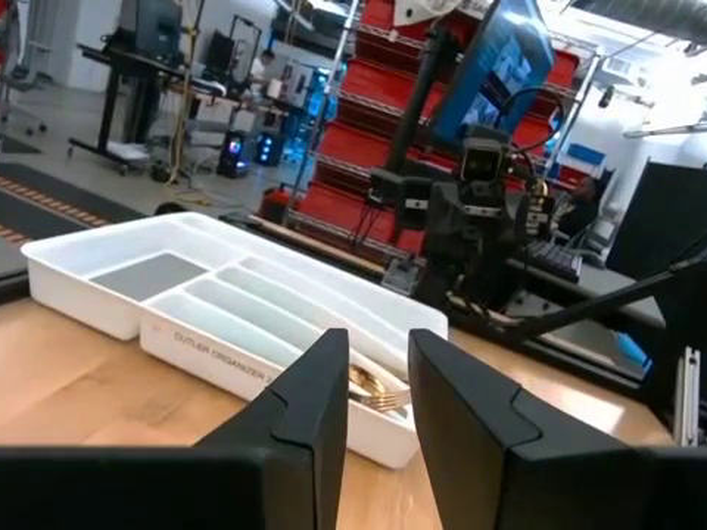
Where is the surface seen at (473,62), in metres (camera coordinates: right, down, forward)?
(0.299, -0.506, 1.202)

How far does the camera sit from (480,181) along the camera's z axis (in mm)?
589

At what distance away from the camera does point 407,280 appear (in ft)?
2.62

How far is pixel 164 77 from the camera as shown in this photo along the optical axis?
411.7 cm

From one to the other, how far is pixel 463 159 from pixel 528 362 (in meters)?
0.33

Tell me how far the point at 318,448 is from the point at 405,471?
1.129 feet

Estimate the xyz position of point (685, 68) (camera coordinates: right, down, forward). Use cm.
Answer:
(325.5, -192.7, 474.9)

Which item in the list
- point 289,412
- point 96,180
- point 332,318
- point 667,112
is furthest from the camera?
point 667,112

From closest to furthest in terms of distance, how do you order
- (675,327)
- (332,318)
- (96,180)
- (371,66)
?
(332,318)
(675,327)
(371,66)
(96,180)

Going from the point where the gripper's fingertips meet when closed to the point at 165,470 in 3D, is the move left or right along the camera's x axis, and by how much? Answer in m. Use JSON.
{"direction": "left", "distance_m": 0.021}

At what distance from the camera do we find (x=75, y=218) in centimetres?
284.5

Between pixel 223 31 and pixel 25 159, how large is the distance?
236.9cm

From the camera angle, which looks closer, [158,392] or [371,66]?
[158,392]

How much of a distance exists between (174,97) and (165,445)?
4.88 meters

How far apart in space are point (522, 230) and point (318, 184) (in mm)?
2261

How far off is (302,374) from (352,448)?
321mm

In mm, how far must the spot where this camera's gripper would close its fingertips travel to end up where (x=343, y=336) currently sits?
14

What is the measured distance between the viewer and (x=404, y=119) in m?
1.34

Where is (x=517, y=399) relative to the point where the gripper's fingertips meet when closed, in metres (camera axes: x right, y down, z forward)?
(0.017, 0.000, -0.039)

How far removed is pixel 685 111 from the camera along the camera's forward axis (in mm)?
4827

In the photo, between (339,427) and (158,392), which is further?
(158,392)

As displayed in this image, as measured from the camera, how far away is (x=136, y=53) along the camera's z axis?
12.503 ft

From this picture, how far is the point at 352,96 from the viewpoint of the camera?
8.252 feet

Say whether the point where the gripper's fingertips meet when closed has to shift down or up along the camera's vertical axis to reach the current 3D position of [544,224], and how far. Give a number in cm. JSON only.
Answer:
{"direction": "up", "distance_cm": 6.9}

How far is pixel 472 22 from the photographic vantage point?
2.42m

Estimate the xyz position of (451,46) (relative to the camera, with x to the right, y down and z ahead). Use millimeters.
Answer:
(267, -599, 1316)

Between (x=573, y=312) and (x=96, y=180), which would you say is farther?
(x=96, y=180)
